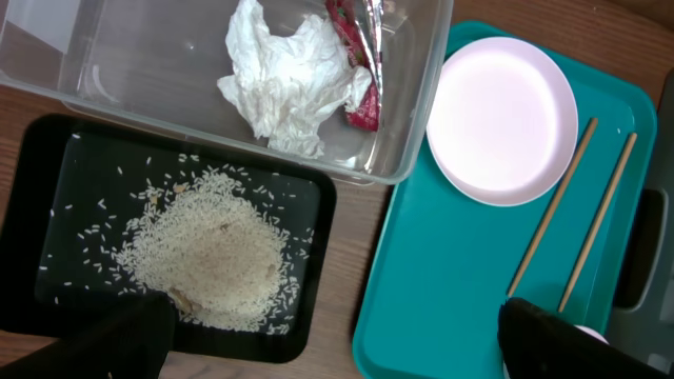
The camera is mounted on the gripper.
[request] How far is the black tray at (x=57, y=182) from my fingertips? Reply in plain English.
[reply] The black tray at (x=57, y=182) is 348 mm away.
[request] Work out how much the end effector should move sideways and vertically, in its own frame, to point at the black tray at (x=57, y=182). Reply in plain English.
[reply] Move the gripper 264 mm left and 61 mm down.
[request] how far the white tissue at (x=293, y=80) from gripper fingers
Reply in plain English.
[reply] 274 mm, roughly.
